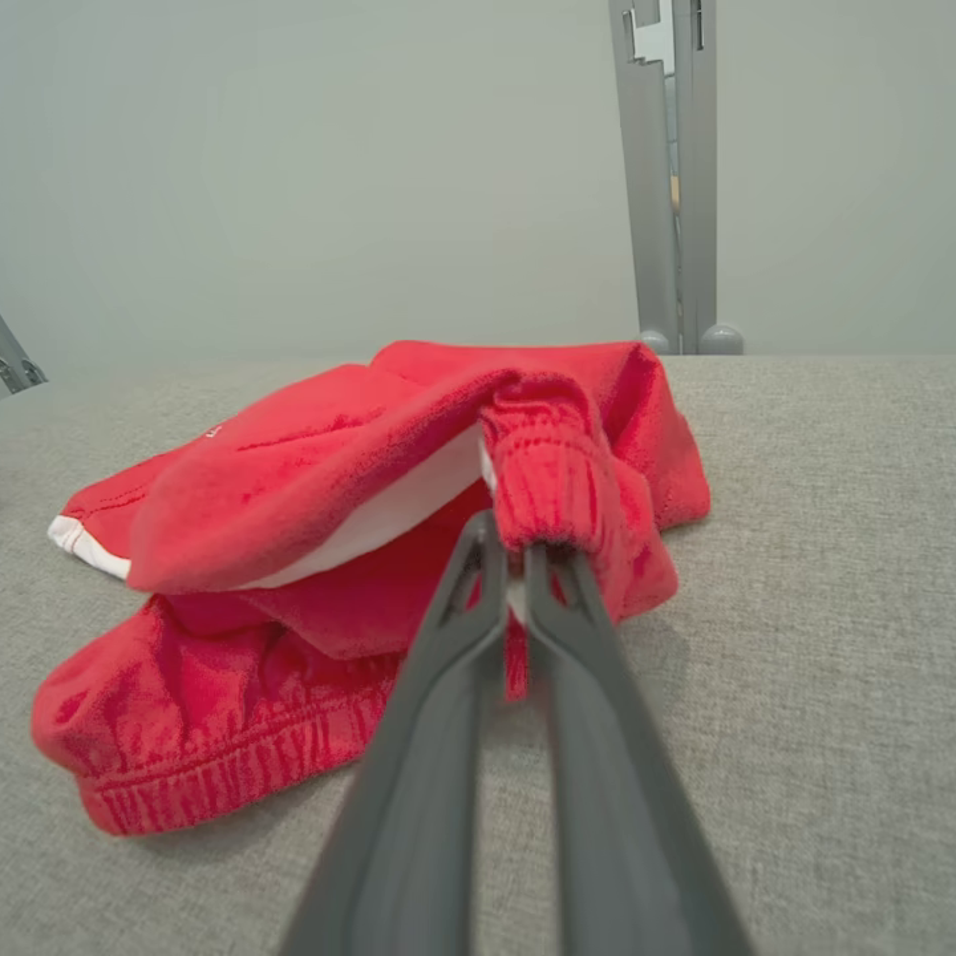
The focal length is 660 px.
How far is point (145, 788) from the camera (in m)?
0.151
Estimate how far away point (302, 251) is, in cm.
72.0
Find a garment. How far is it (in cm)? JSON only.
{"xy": [283, 526], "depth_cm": 12.6}
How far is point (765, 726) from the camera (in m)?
0.158
